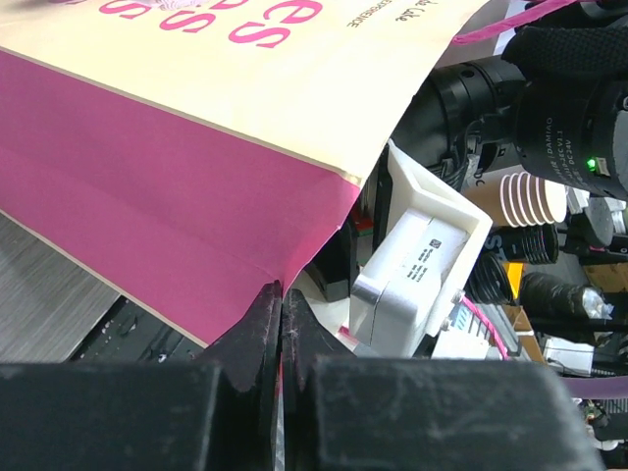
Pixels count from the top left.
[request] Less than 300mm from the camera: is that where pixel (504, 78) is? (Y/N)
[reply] Y
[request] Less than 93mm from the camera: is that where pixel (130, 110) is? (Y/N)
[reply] N
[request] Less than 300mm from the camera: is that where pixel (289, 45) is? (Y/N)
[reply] Y
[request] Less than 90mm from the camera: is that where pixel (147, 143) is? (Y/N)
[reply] N
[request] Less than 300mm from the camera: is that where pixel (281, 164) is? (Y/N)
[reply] Y
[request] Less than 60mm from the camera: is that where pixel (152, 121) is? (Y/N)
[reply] N
